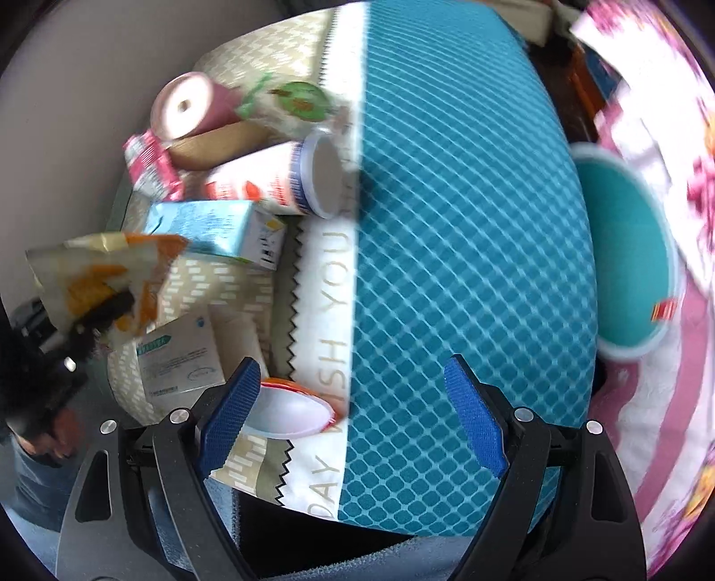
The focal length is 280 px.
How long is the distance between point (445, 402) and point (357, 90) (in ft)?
0.895

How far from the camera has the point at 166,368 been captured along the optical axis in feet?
0.610

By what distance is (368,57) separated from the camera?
219mm

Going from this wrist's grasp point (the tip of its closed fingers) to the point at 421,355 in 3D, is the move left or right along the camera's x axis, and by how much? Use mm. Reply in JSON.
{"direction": "right", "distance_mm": 42}

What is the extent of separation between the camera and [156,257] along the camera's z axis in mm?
137

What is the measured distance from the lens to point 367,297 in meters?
0.179

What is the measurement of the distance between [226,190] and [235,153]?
39 mm

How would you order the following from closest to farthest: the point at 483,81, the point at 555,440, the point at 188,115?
the point at 555,440 → the point at 188,115 → the point at 483,81

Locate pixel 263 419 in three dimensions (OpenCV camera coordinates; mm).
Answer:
(-62, 92, 169)

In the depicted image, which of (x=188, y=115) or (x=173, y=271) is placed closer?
(x=188, y=115)

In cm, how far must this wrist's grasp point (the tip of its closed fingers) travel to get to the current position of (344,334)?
5.1

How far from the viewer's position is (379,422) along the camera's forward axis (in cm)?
16.4

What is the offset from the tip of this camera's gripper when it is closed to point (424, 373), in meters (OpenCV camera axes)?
(0.044, 0.017, 0.034)

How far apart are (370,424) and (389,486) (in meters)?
0.048

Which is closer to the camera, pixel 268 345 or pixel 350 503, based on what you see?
pixel 350 503

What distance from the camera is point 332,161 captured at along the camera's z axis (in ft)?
0.552

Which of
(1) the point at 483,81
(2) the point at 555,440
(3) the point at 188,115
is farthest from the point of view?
(1) the point at 483,81

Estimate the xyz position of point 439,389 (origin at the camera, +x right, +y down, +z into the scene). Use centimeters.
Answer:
(5.4, 6.3, 15.9)

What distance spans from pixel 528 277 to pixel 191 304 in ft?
0.881

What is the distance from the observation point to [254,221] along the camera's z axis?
160 mm

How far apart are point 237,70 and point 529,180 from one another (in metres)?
0.394

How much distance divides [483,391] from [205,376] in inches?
7.30

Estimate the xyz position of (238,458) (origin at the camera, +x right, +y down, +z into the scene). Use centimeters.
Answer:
(-8.8, 13.0, 16.8)

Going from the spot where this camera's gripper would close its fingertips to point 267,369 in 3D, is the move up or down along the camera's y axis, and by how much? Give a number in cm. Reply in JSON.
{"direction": "down", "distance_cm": 2.3}

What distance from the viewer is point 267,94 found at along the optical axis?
0.524ft

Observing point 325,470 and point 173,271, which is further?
point 173,271

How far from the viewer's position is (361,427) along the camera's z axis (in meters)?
0.165
